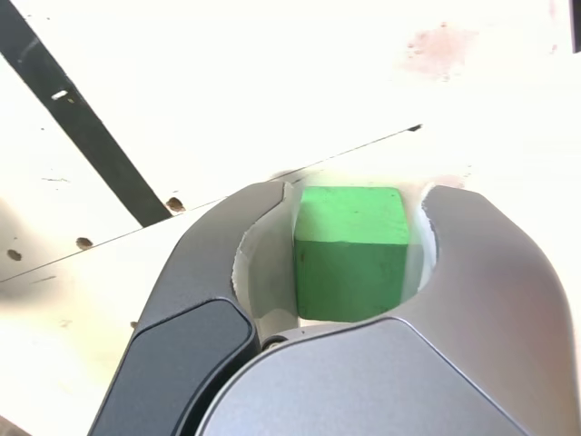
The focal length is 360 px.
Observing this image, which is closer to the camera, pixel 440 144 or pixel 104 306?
pixel 440 144

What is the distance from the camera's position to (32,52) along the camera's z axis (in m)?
0.138

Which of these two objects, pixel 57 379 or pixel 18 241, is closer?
pixel 18 241

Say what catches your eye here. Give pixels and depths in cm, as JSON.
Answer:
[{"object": "black strip", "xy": [81, 127], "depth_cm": 15.3}, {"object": "green cube", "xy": [349, 254], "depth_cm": 11.5}]

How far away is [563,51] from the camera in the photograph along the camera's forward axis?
114 millimetres

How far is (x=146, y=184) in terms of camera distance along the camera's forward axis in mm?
165

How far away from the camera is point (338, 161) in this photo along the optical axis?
145 millimetres

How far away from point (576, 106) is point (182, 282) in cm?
14.2

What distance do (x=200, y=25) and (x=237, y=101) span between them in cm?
2.8

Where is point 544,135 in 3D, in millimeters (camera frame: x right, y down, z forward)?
(94, -30, 129)

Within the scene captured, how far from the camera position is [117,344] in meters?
0.240

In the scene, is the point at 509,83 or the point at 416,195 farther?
the point at 416,195

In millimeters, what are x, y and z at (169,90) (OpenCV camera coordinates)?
(-47, -50, 139)

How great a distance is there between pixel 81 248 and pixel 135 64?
0.363 feet

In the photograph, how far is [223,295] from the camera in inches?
2.92

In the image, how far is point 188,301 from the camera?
0.244 feet

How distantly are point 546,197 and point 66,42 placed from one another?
198 mm

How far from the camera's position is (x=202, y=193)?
0.163 meters
